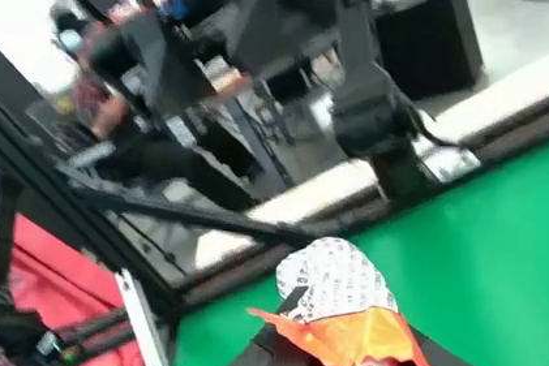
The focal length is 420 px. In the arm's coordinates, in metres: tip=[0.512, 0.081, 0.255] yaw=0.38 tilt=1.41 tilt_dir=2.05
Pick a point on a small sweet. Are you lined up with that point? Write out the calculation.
Small sweet: pixel (344, 324)
Where the gripper would land if lowered straight down: (324, 303)
Error right in the image ≈ 0.009 m
Error up in the image ≈ -0.027 m
Image right, in the arm's axes = (cos(yaw), sin(yaw)) = (cos(0.38), sin(0.38)) = (0.929, 0.371)
Image up, in the arm's axes = (-sin(yaw), cos(yaw)) = (-0.371, 0.929)
Move = error right × image right + error up × image up = 0.009 × (0.929, 0.371) + (-0.027) × (-0.371, 0.929) = (0.018, -0.022) m
New position = tip + move = (0.512, 0.081) + (0.018, -0.022) = (0.530, 0.059) m
Distance to move = √(0.018² + (-0.022)²) = 0.028 m
Lined up (within 0.02 m)? 0.028 ≥ 0.02, so no
